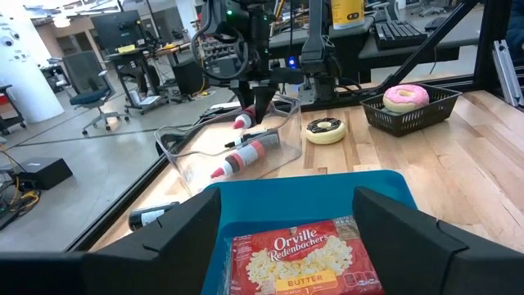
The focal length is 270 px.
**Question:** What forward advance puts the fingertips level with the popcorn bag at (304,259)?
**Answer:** 0.136 m.

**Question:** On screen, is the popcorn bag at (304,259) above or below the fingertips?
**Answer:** Below.

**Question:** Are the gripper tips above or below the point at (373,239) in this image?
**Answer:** Above.

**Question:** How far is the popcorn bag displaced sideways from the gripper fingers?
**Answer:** Right: 0.034 m.

